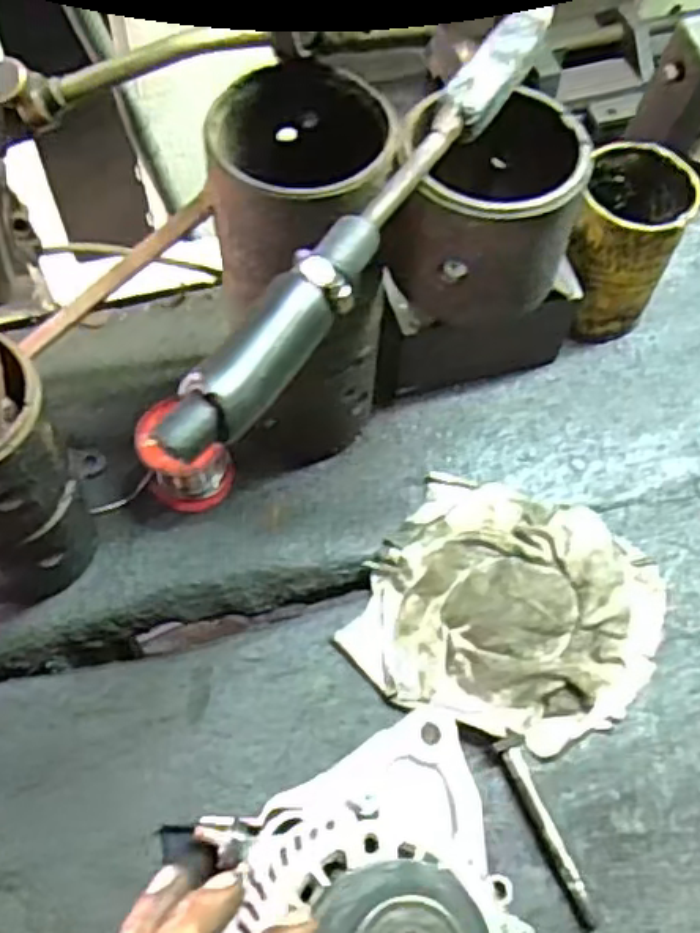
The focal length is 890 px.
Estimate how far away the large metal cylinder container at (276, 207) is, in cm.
50.5
